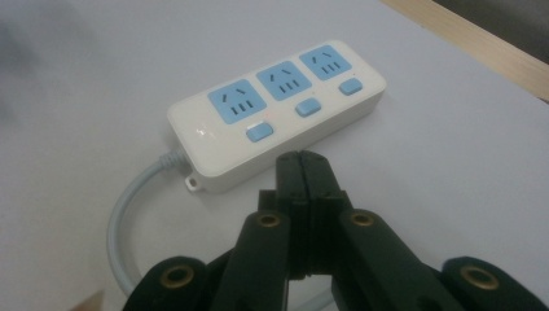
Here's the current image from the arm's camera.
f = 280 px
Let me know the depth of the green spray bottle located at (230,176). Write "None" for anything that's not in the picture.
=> None
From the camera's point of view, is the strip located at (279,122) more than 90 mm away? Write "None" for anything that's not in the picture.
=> yes
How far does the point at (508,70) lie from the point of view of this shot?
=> 315 mm
